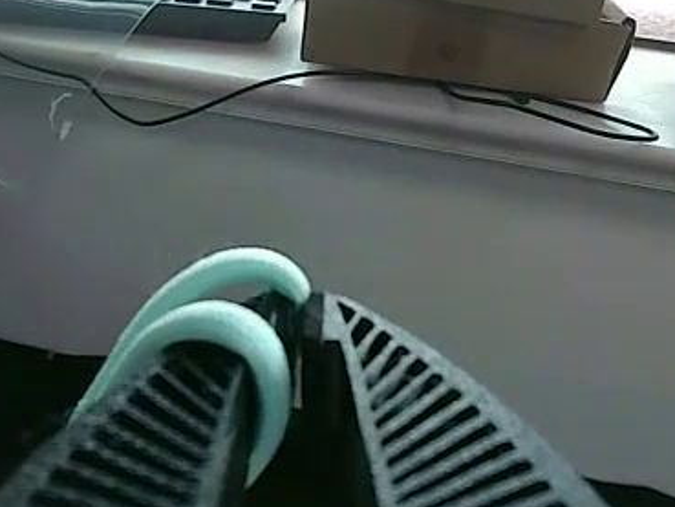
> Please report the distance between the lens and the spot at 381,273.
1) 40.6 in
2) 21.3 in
2
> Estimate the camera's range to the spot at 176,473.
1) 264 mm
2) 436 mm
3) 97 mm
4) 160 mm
3
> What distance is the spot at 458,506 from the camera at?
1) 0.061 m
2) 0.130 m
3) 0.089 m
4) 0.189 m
3
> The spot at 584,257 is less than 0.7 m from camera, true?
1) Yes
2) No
1
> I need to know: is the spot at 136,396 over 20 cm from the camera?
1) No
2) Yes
1
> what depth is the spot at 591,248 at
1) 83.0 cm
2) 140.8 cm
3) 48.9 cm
3
